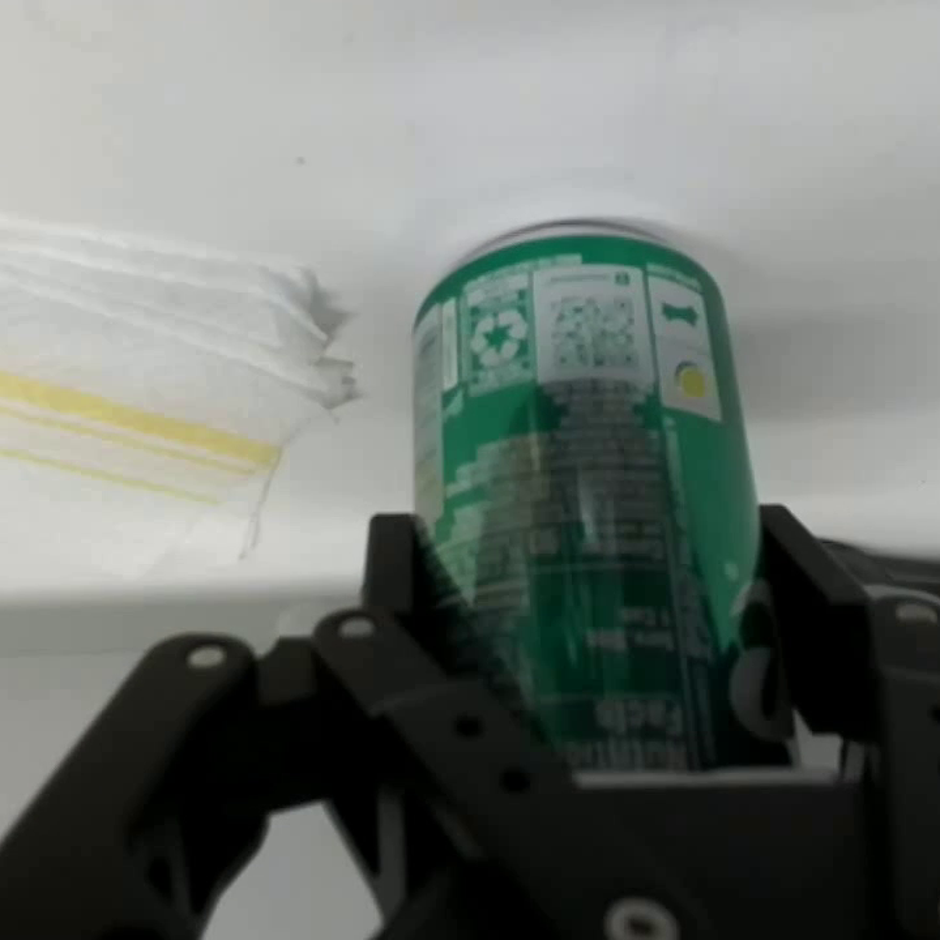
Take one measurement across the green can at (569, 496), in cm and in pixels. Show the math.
Real size: about 5.3 cm
Edges: (414, 496), (755, 496)
Size in pixels = 755 - 414 = 341 px
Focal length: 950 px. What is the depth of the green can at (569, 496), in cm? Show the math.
Depth = focal length * real size / size in pixels = 950 * 5.3 / 341 = 14.8 cm
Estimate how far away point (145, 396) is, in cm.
21.2
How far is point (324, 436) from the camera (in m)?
0.229
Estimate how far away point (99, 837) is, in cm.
8.7
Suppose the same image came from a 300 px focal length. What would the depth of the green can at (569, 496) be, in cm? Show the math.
Depth = focal length * real size / size in pixels = 300 * 5.3 / 341 = 4.7 cm
